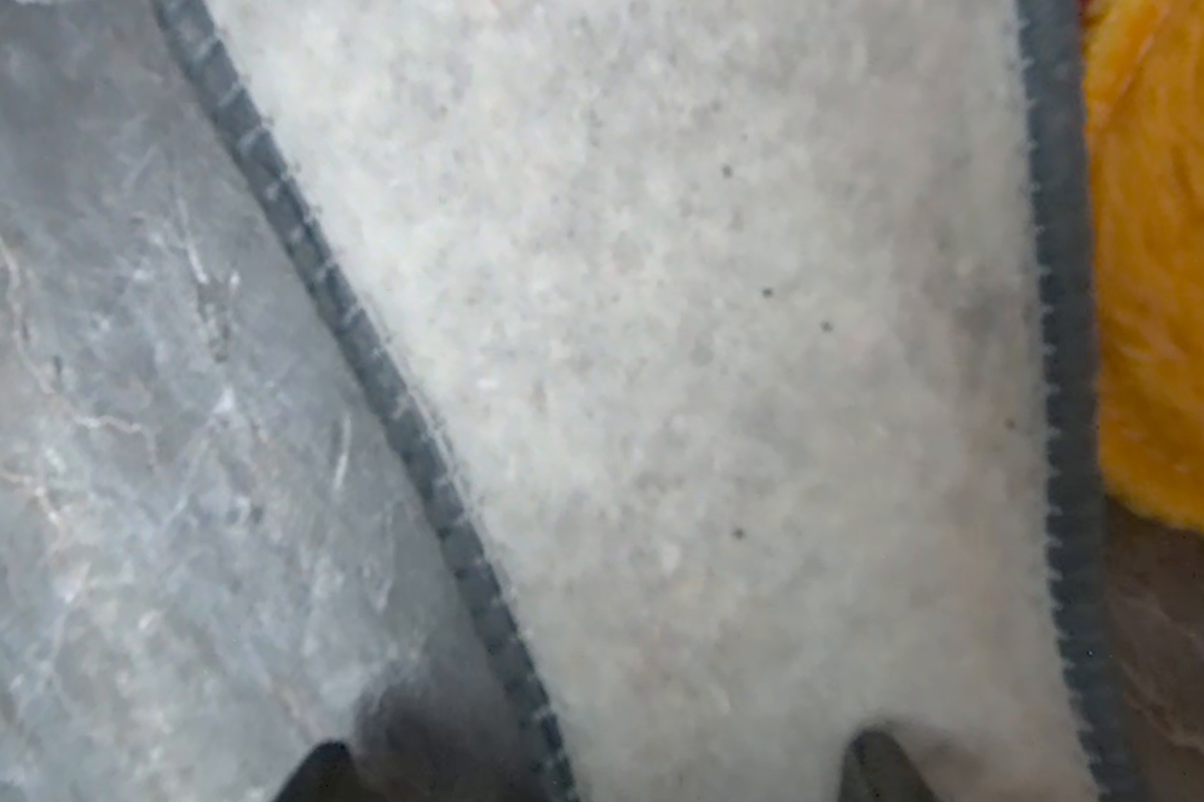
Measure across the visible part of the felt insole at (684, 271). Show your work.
Actual size ≈ 7.6 cm
Edges: (330, 313), (1081, 224)
Size in the image = √((1081 - 330)² + (313 - 224)²) = 756 px
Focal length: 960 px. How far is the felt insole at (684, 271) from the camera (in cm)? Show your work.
Distance = focal length × actual size / size in the image = 960 × 7.6 / 756 = 9.7 cm
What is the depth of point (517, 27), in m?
0.10
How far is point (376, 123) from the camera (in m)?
0.10
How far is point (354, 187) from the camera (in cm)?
9.9
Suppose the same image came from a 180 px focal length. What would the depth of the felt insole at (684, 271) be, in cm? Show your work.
Distance = focal length × actual size / size in the image = 180 × 7.6 / 756 = 1.8 cm
